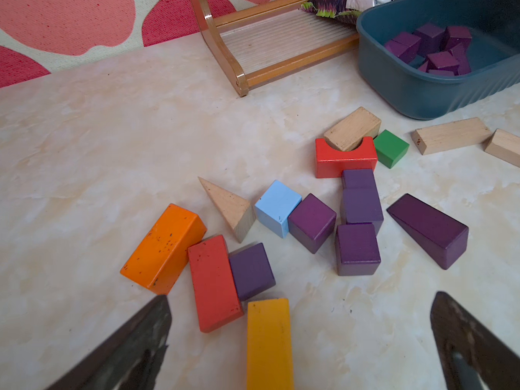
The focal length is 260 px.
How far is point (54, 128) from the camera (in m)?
0.327
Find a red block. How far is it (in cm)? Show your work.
Location: (216, 297)
Edge pixels: (194, 288), (233, 279)
Apparent size = sqrt((233 - 194)^2 + (288 - 279)^2) = 40 px
Physical size ≈ 3.0 cm
Distance from the camera = focal length * physical size / apparent size = 260 * 3.0 / 40 = 19.5 cm
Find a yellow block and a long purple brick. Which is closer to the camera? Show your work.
Yellow block: pixel (269, 369), depth ≈ 16.3 cm
Long purple brick: pixel (433, 228), depth ≈ 21.2 cm
Compare the depths: 16.3 < 21.2
Closer to the camera: yellow block
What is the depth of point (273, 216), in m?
0.212
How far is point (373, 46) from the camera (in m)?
0.293
